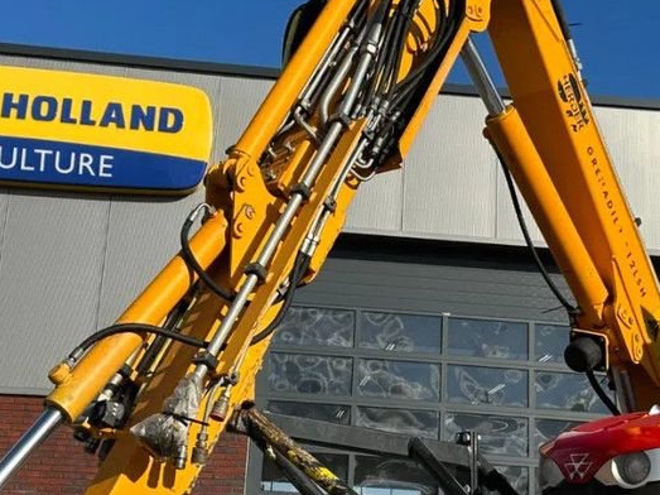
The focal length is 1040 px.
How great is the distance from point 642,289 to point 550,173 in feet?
2.57

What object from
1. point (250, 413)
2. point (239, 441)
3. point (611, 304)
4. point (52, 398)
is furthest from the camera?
point (239, 441)

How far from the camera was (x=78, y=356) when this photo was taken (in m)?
3.54

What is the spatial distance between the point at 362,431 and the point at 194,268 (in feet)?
5.26

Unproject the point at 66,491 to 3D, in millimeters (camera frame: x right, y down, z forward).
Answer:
(-2598, 2404, 10297)

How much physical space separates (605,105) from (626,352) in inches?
273

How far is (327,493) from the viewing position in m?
4.24

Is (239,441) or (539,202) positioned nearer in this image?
(539,202)

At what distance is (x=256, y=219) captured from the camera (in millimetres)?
3859

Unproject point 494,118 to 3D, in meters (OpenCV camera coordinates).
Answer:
(0.86, -0.68, 5.44)

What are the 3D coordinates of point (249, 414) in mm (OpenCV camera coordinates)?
(-328, 679, 4242)

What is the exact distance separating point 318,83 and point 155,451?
1646 millimetres

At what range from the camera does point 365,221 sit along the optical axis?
37.5 ft

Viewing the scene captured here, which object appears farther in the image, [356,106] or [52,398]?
[356,106]

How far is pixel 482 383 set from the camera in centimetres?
1138

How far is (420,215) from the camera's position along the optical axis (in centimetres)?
1149

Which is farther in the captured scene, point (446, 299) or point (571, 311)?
point (446, 299)

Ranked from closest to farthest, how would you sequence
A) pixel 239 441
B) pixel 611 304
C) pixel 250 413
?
pixel 250 413
pixel 611 304
pixel 239 441

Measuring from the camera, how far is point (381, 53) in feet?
14.2

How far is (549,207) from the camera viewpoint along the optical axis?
5445mm

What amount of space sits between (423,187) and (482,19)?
661 cm

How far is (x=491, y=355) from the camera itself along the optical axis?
453 inches

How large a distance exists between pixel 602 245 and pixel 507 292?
6314 millimetres
